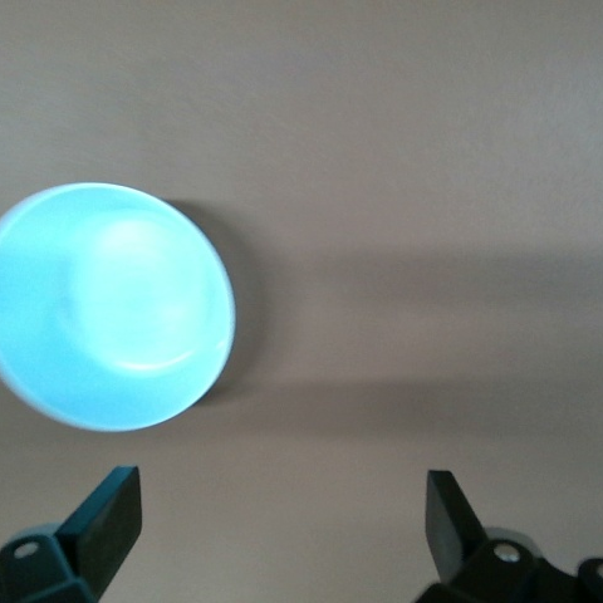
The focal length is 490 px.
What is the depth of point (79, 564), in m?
0.112
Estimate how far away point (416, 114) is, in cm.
25.0
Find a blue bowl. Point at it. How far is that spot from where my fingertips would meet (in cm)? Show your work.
Where the fingertips would meet: at (287, 480), depth ≈ 16.4 cm
Blue bowl: at (103, 307), depth ≈ 26.4 cm
Ahead = object depth - fingertip depth = 26.4 - 16.4 = 10.0 cm
Right of the fingertips ≈ -10.7 cm
Down from the fingertips ≈ -5.8 cm
Distance = √(ahead² + right² + down²) = √(10.0² + (-10.7)² + (-5.8)²) = 15.8 cm
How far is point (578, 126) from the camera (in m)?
0.253
